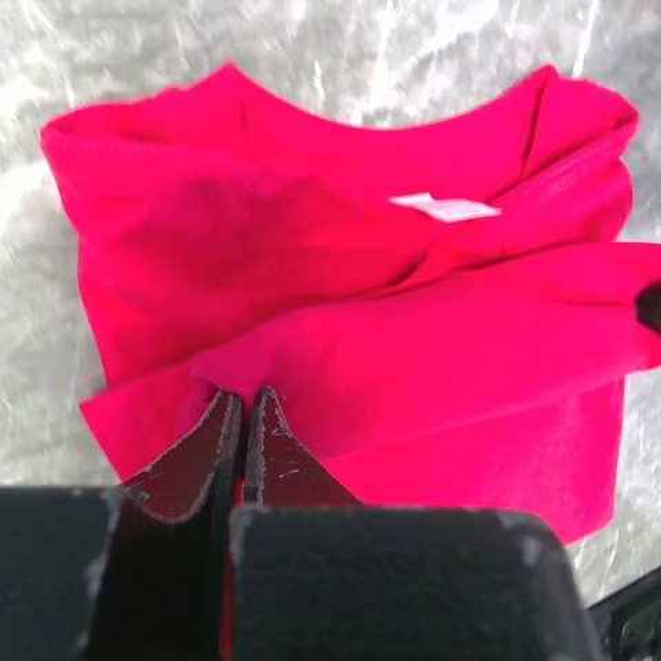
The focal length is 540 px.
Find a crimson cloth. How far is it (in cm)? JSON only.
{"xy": [448, 361], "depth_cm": 19.0}
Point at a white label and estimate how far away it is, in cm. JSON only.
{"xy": [445, 210], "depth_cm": 22.0}
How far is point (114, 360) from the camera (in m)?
0.186
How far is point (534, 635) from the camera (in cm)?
2.9
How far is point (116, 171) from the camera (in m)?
0.166
